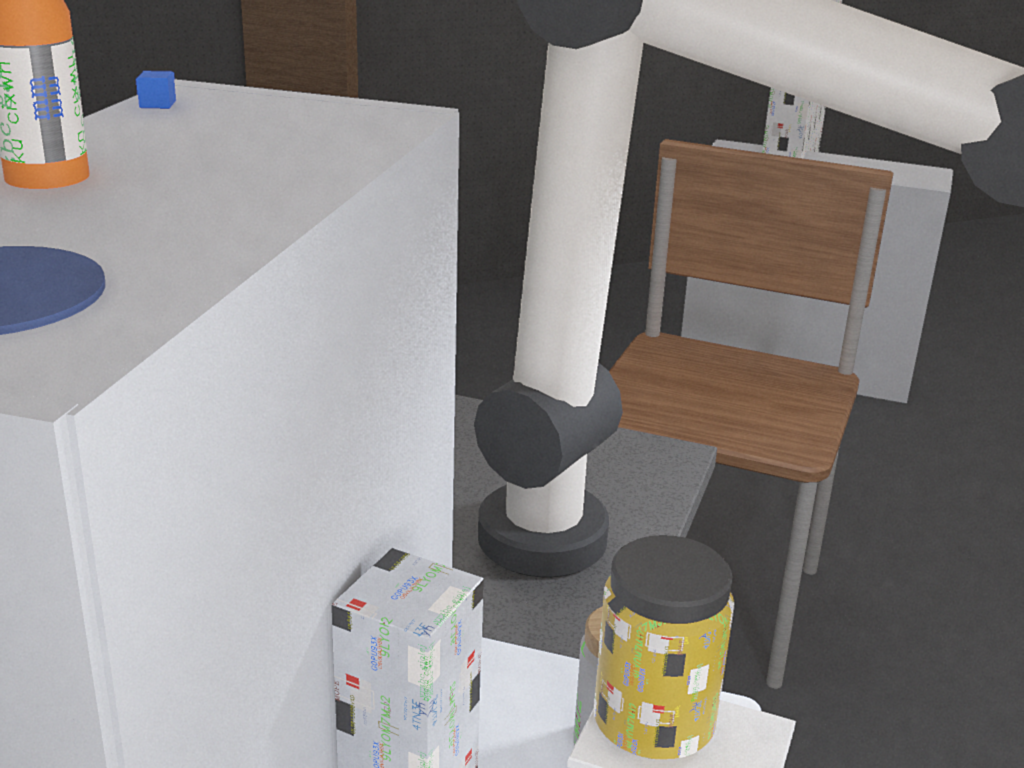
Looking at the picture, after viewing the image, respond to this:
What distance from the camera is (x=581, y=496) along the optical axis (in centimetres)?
114.6

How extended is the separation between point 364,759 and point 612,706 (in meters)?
0.202

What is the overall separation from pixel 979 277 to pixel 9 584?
13.061 ft

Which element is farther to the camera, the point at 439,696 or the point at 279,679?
the point at 439,696

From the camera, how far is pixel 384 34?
3.376 m

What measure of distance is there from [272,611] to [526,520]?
48.4 cm

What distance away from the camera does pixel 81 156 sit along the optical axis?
700mm

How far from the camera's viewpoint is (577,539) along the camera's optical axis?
3.700 ft

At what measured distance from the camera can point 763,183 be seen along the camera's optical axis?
7.230 feet

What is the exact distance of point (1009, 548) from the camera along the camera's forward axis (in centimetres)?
260.1

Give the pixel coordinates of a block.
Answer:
(156, 90)

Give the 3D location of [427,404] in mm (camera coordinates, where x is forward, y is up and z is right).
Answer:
(909, -15, -64)

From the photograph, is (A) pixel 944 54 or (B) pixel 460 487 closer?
(A) pixel 944 54

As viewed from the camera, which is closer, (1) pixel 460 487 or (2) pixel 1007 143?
(2) pixel 1007 143

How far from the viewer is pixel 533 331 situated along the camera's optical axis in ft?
3.441

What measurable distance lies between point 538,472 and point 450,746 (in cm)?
32.7

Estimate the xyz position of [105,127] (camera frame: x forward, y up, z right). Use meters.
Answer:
(0.808, 0.171, -0.272)

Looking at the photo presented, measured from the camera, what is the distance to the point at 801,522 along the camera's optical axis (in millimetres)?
2013
